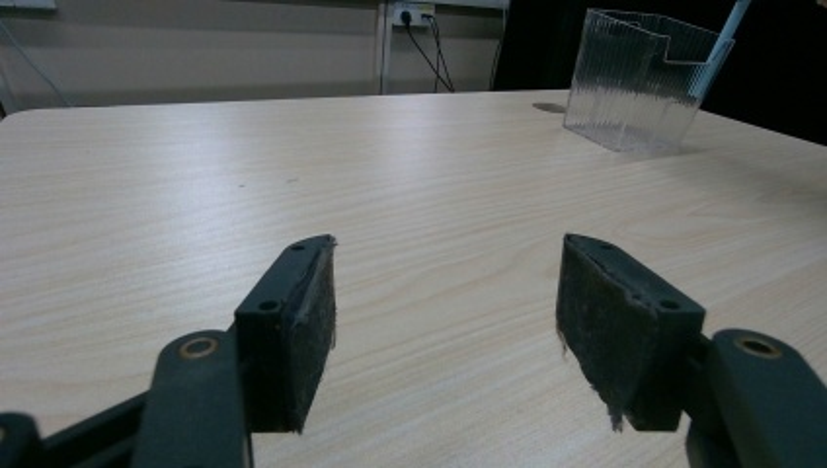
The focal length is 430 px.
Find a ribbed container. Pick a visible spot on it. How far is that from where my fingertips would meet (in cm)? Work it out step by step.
Where the fingertips would meet: pixel (449, 262), depth ≈ 11.4 cm
Ribbed container: pixel (650, 59), depth ≈ 36.0 cm
Ahead = object depth − fingertip depth = 36.0 − 11.4 = 24.6 cm
Right of the fingertips ≈ 19.3 cm
Down from the fingertips ≈ -15.7 cm
Straight-line distance = √(ahead² + right² + down²) = √(24.6² + 19.3² + (-15.7)²) = 35.0 cm
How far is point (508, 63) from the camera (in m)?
1.50
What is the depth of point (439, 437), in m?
0.14
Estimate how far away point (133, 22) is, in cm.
121.6
